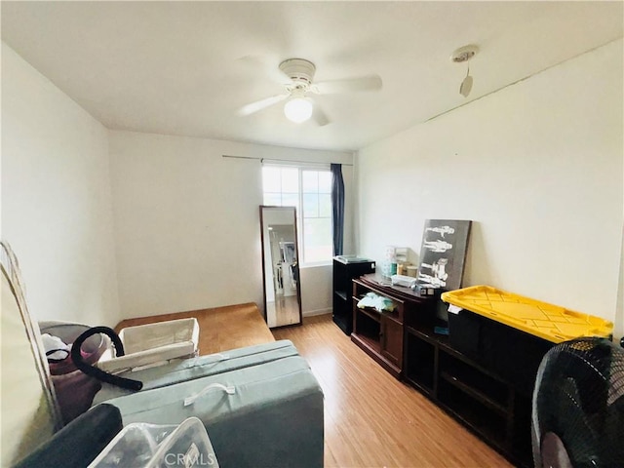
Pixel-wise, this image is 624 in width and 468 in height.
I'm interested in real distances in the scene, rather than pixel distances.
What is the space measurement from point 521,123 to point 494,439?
209cm

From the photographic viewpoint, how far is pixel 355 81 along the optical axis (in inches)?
58.1

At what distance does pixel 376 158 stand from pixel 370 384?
257 cm

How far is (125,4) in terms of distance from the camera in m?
1.04

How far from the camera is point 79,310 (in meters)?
1.96

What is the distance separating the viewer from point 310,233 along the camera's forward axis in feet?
12.1

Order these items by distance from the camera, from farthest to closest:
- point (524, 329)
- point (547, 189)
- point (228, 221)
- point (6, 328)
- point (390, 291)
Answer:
point (228, 221) → point (390, 291) → point (547, 189) → point (524, 329) → point (6, 328)

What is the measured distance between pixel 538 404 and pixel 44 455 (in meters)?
1.34

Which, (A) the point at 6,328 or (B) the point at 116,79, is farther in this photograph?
(B) the point at 116,79

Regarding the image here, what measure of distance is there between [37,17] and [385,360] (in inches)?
126

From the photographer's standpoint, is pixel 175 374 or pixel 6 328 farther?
pixel 175 374

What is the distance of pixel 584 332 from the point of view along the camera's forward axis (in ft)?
4.23

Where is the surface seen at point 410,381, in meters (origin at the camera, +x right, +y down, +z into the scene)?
(0.87, 1.29, 2.22)

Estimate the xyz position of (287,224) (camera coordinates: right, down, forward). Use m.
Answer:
(-0.33, -0.12, 3.40)

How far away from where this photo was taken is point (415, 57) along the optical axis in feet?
4.73

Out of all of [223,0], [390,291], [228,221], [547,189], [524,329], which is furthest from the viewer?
[228,221]

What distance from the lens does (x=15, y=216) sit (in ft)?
4.41

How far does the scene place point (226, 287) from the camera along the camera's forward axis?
3197 mm

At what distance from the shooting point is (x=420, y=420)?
183 centimetres

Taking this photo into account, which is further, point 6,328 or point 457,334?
point 457,334

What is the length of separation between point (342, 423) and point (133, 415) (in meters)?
1.46

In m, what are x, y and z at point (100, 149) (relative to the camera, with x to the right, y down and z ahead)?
(-2.06, -0.82, 2.48)

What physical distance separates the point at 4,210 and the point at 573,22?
115 inches
